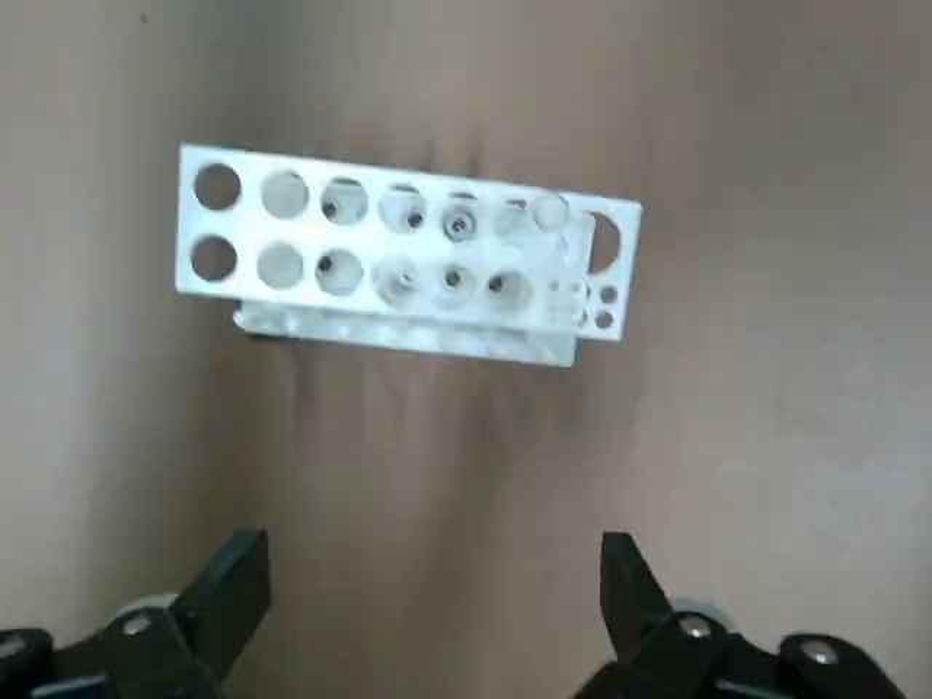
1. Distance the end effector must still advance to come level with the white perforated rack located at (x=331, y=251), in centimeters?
12.9 cm
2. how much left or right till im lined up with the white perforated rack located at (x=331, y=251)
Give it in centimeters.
6.0 cm left
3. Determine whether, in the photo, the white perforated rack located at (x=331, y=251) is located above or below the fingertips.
above
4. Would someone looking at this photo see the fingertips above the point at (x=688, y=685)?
yes
